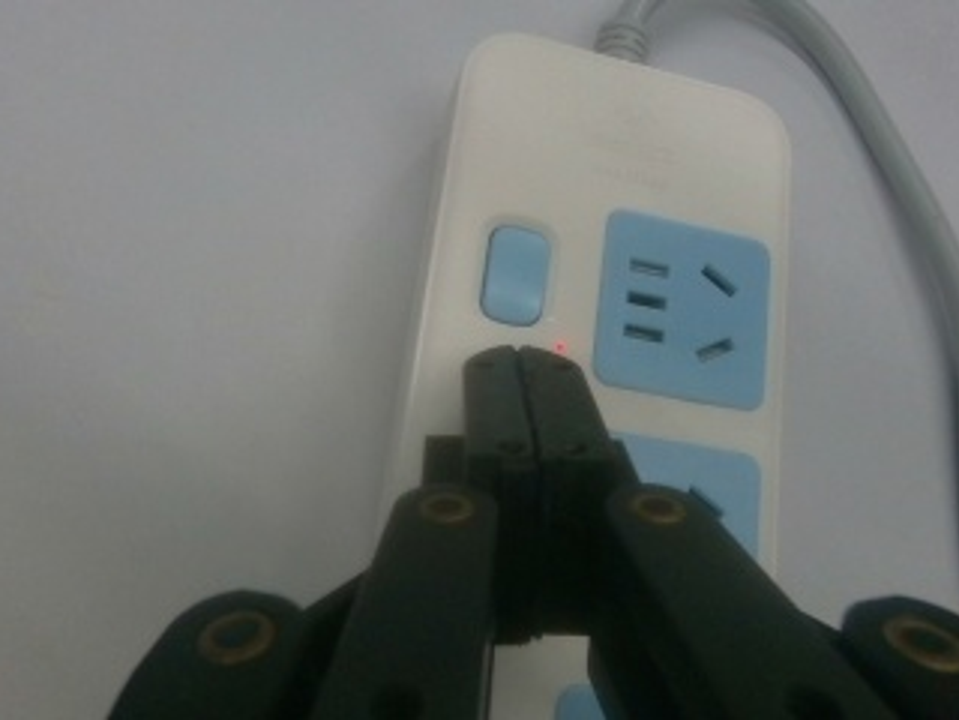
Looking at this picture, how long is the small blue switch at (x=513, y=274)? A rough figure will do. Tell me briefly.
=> 2 centimetres, roughly.
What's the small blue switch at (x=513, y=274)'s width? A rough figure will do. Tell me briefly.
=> Around 1 centimetre across.
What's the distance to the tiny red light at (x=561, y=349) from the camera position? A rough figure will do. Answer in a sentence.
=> It's roughly 12 centimetres from the lens.
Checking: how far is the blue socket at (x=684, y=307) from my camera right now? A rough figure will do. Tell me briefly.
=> Close to 12 centimetres.
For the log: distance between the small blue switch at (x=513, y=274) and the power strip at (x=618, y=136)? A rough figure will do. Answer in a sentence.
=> The distance is about 4 centimetres.
